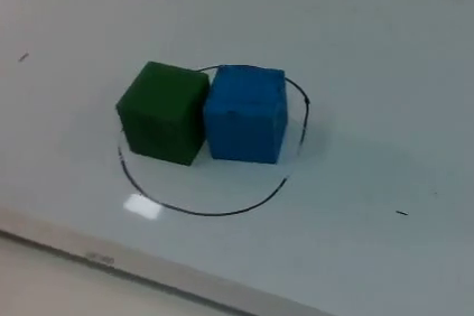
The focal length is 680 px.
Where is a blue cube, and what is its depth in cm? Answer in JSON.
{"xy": [247, 104], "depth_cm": 47.1}
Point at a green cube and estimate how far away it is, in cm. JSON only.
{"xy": [159, 110], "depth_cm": 47.4}
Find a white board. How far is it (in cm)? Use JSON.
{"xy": [448, 94], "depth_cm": 55.1}
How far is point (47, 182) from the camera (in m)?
0.502
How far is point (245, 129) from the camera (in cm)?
47.9
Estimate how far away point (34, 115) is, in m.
0.548
